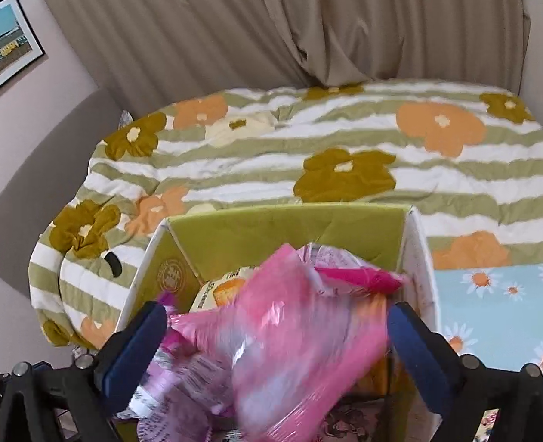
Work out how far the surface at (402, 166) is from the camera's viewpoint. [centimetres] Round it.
56
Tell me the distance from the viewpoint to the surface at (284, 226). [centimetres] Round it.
22
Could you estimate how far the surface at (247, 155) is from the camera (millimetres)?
766
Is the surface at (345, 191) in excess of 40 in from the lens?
No
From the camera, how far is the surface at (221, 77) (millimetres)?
1031
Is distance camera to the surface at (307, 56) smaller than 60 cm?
No
